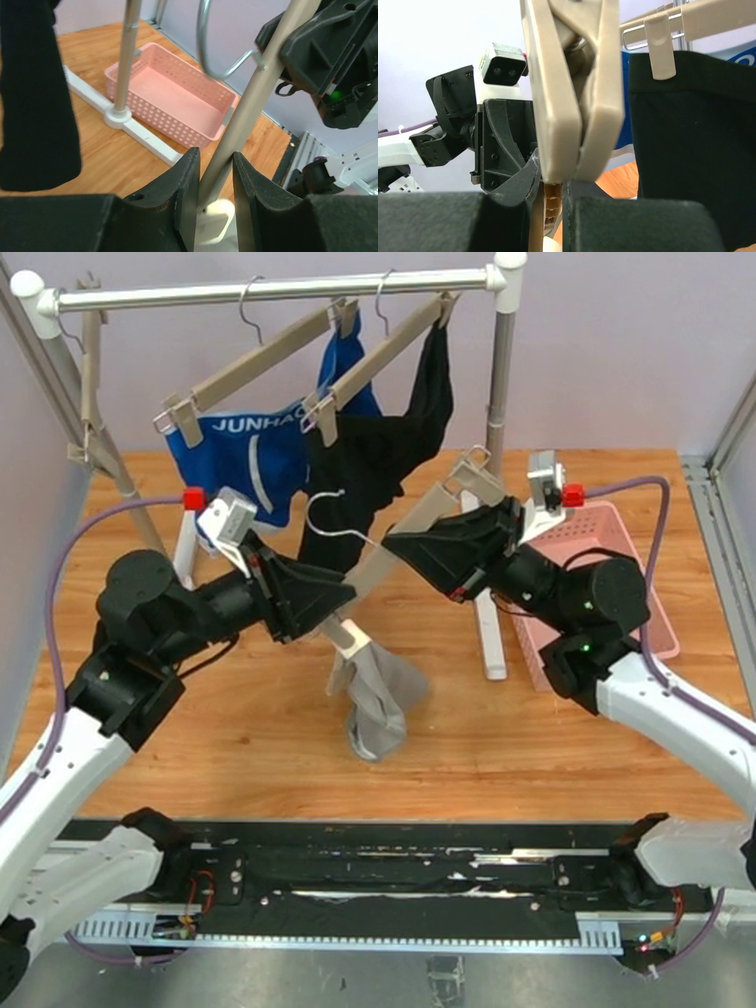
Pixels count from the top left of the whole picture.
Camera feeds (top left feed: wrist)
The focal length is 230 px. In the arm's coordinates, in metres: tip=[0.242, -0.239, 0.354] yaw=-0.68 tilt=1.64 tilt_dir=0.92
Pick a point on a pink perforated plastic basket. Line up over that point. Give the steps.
Pink perforated plastic basket: pixel (168, 124)
Spot straight below the gripper: (216, 154)
Error right in the picture ≈ -0.010 m
Error up in the picture ≈ 0.284 m
Picture right, in the arm's axes = (cos(yaw), sin(yaw)) = (cos(-0.68), sin(-0.68)) = (0.778, -0.629)
Picture up, in the arm's axes = (-sin(yaw), cos(yaw)) = (0.629, 0.778)
Move = error right * picture right + error up * picture up = -0.010 * (0.778, -0.629) + 0.284 * (0.629, 0.778) = (0.171, 0.227) m
New position = tip + move = (0.242, -0.239) + (0.171, 0.227) = (0.413, -0.012) m
Length of the move = sqrt(0.171^2 + 0.227^2) = 0.284 m
Already lined up (within 0.02 m)? 0.284 >= 0.02, so no
